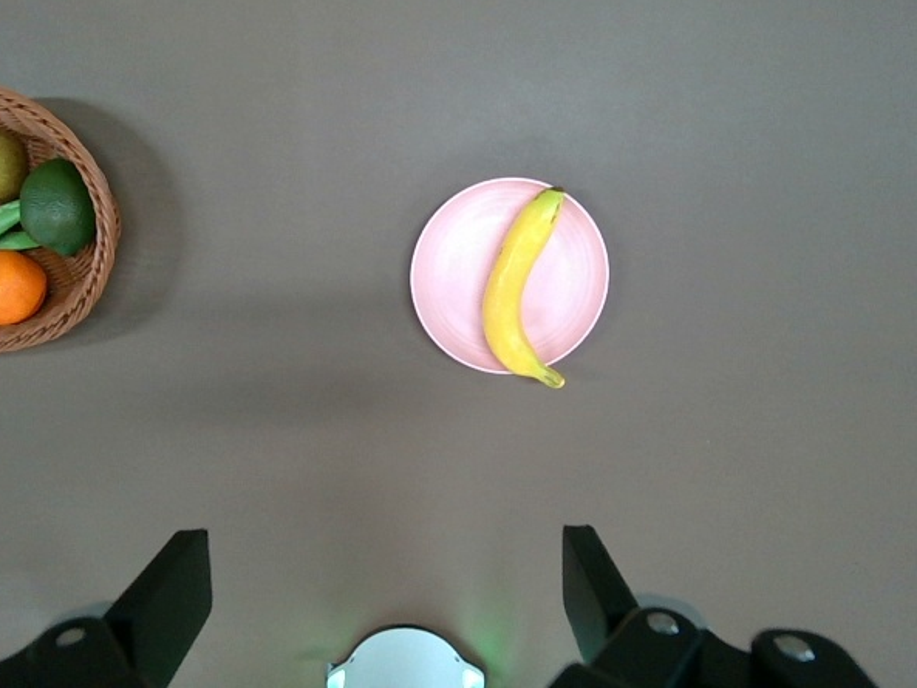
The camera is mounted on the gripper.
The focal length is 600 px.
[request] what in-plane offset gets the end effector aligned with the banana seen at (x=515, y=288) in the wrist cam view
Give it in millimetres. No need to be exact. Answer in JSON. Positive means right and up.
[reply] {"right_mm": 104, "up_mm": 40}
